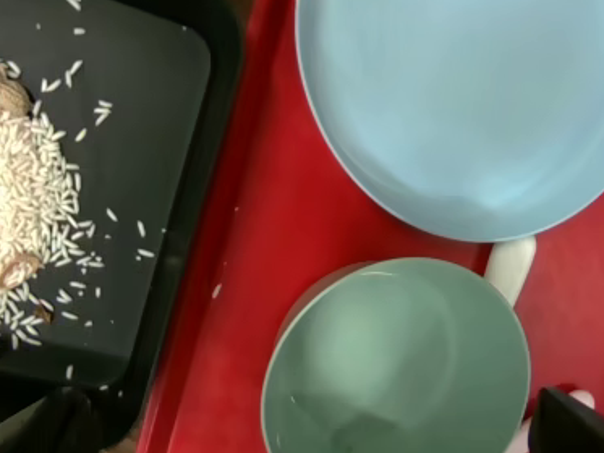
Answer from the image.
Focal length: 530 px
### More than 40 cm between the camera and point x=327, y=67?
no

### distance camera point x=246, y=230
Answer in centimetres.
24.1 cm

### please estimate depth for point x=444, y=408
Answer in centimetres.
26.5 cm

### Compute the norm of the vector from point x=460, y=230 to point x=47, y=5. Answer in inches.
7.9 in

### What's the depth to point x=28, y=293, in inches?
8.9 in

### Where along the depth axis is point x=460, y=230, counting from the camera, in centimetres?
24.5 cm

